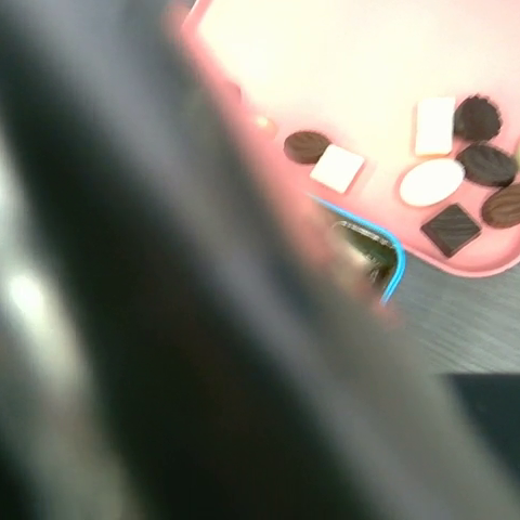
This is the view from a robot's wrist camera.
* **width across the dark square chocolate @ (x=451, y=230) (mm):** 27
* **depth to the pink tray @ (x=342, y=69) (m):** 0.32
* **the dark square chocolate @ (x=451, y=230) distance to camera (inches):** 11
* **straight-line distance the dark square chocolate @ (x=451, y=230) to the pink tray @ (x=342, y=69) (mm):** 143
